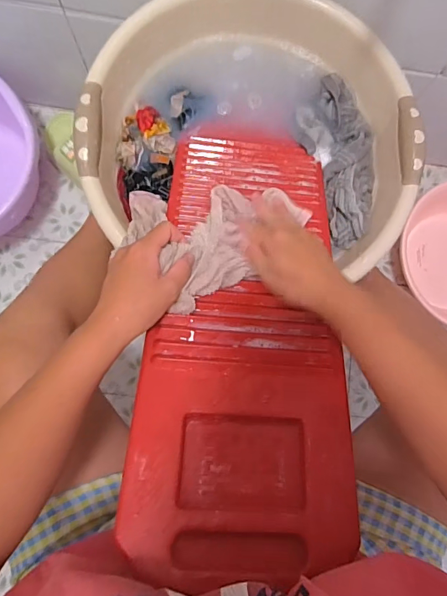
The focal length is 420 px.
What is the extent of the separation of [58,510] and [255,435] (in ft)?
0.859

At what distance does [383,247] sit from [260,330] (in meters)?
0.196

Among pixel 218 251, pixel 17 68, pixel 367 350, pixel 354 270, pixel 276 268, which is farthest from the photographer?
pixel 17 68

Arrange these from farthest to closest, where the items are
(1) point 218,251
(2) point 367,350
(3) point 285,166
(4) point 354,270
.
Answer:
(3) point 285,166 → (4) point 354,270 → (1) point 218,251 → (2) point 367,350

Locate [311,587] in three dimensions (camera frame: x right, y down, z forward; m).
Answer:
(0.056, 0.182, 0.263)

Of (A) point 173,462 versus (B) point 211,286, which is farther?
(B) point 211,286

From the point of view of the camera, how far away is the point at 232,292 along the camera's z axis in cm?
43.5

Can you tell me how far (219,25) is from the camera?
0.563m

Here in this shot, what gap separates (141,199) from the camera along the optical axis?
1.699 ft

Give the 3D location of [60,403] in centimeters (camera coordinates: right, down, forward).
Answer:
(-13.4, 8.7, 35.2)

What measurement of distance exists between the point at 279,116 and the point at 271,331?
33.4cm

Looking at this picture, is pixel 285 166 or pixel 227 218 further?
pixel 285 166

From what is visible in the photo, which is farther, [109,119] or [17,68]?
[17,68]

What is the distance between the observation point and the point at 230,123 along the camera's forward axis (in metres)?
0.577

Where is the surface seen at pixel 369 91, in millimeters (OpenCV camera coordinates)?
(201, -285, 557)

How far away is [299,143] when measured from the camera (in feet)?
1.876

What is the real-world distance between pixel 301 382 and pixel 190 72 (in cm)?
45.3

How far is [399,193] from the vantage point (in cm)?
51.3

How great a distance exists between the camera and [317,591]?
0.258 m

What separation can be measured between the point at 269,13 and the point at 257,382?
0.490 m

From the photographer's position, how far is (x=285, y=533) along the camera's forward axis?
1.122 feet

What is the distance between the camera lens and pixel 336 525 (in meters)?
0.337

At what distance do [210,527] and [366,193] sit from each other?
0.426 meters
